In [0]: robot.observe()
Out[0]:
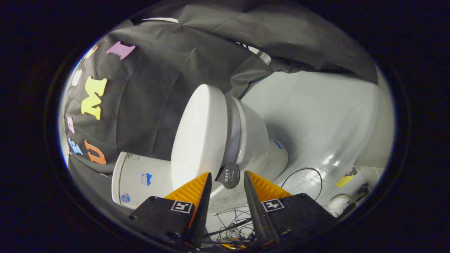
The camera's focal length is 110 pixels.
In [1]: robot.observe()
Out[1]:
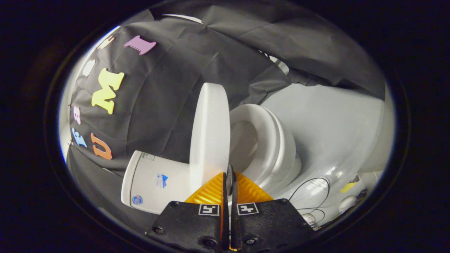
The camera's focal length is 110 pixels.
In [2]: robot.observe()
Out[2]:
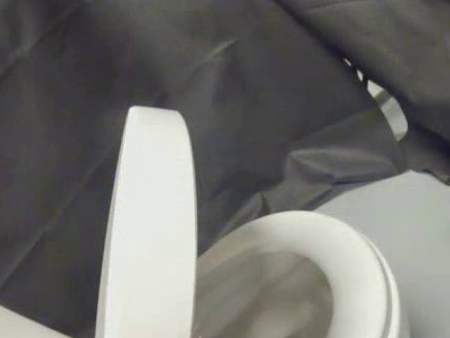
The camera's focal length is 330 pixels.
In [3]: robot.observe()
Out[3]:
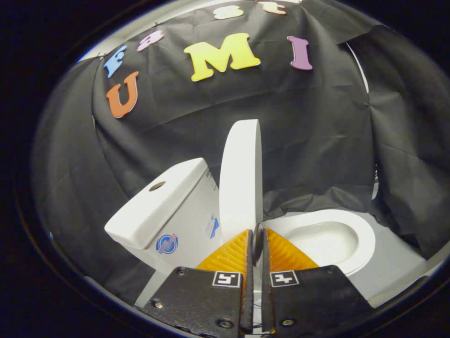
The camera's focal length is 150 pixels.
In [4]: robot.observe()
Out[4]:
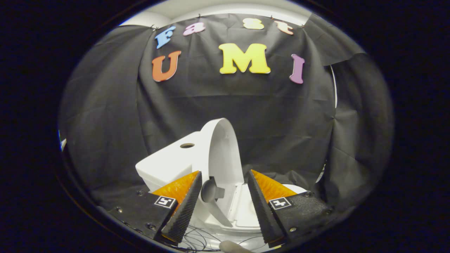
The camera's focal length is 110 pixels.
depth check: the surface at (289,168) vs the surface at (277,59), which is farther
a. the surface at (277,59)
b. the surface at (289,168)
b
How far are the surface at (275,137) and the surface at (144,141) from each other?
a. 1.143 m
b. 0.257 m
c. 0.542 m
a
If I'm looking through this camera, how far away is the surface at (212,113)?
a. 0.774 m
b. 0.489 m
a
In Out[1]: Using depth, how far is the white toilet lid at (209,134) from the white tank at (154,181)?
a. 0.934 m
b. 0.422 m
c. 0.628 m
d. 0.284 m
b
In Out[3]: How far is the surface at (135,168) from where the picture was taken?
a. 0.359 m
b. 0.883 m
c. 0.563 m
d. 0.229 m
b
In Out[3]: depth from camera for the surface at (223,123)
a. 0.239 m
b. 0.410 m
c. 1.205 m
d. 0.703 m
d
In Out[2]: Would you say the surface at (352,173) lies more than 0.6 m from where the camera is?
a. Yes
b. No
a
